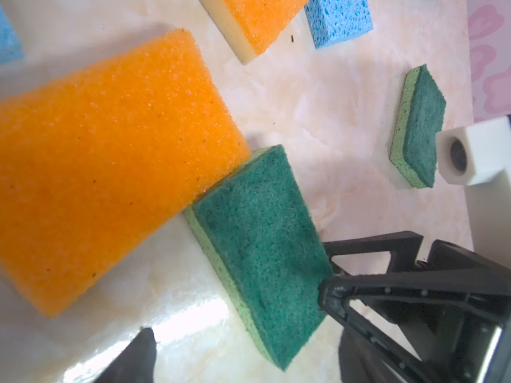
- Is the closest approach of the TCP's axis to the green sponge seen at (251, 222) within 3 centimetres? (yes/no)
- yes
- distance gripper fingertips→the orange sponge seen at (253, 0)? Round it. Use a full sentence.
- The separation between the fingertips and the orange sponge seen at (253, 0) measures 17 centimetres.
- the depth at the green sponge seen at (251, 222)? Round it. Use a full sentence.
- The distance from the camera to the green sponge seen at (251, 222) comes out to 15 centimetres.
